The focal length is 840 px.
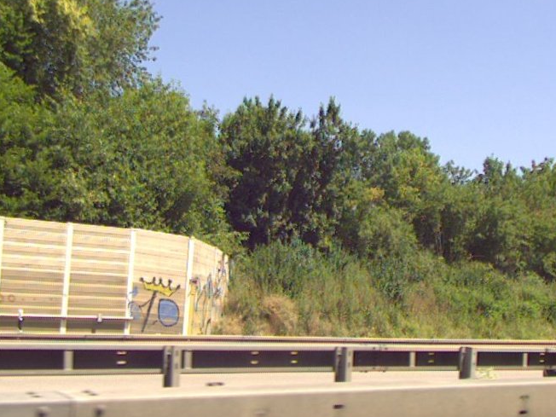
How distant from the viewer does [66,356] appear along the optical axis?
488cm

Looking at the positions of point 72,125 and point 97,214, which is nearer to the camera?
point 72,125

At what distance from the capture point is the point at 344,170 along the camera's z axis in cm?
3843

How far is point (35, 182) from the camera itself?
25.6 metres

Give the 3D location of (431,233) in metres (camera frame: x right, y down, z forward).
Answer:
(7.77, 1.32, 44.18)

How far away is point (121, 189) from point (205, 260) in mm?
3958

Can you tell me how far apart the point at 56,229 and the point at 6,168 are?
9.86 ft

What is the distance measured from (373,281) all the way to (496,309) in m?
6.99

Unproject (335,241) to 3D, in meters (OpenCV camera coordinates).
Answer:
(2.49, 1.46, 37.54)

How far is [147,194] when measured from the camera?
2910 centimetres

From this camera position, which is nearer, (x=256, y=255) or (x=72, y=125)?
(x=72, y=125)

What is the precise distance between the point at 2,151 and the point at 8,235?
3.84 m

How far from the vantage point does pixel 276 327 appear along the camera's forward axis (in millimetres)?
30927

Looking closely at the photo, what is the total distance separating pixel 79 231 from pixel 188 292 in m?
4.41

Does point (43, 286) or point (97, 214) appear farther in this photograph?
point (97, 214)

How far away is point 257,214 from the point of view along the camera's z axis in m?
36.2

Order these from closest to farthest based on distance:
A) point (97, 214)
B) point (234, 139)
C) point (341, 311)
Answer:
point (97, 214) < point (341, 311) < point (234, 139)

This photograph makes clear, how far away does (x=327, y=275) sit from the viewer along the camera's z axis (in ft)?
115

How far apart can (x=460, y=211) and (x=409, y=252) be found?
4.47 m

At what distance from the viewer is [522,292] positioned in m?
41.6

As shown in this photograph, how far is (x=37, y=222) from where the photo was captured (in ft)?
75.4

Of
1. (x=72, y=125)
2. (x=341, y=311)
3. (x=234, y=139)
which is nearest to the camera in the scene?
(x=72, y=125)

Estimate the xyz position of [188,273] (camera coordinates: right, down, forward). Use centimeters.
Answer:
(-280, 192, 2586)
